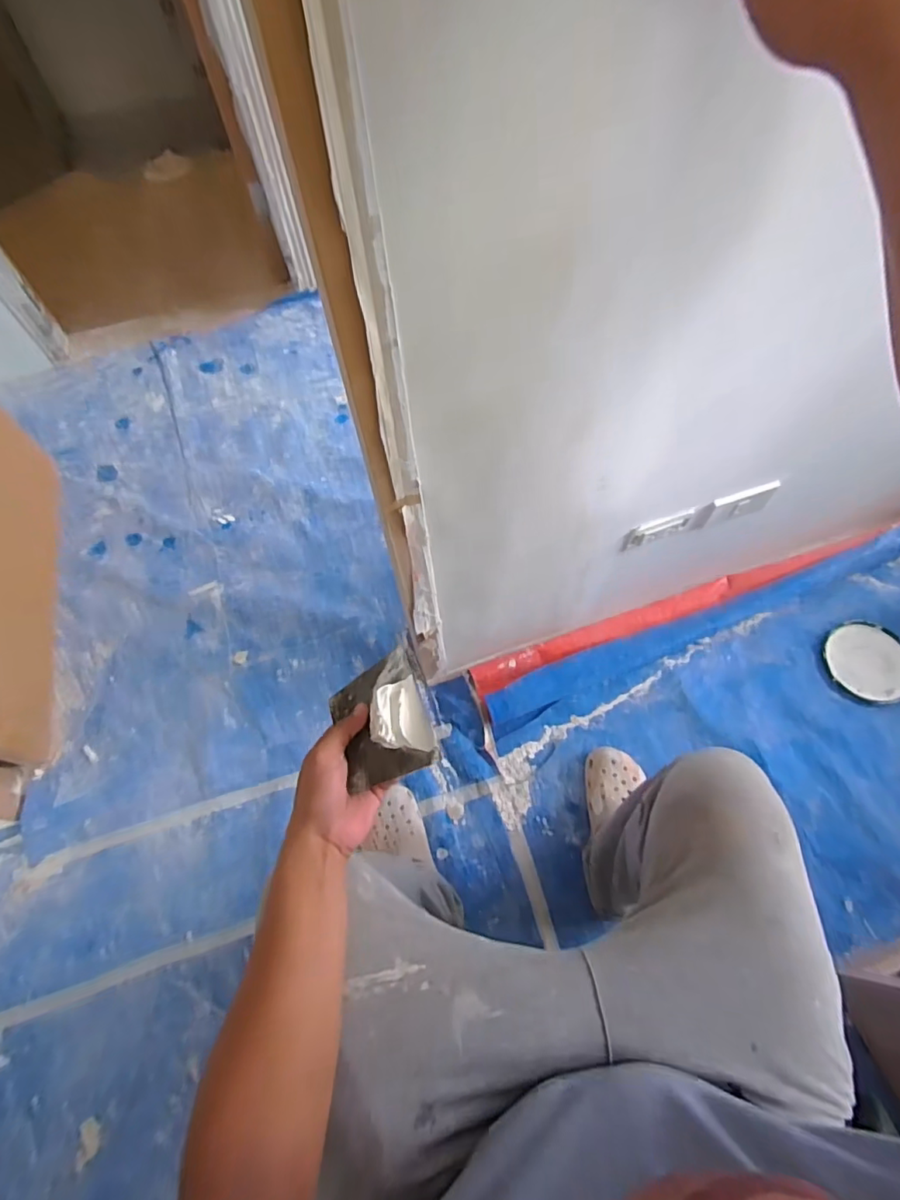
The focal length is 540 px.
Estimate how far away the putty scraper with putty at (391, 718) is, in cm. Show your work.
Edges: (367, 669), (399, 780)
Physical size ≈ 11.1 cm
Size in the image = √((399 - 367)² + (780 - 669)²) = 116 px
Distance from the camera = focal length · physical size / size in the image = 540 · 11.1 / 116 = 51.7 cm
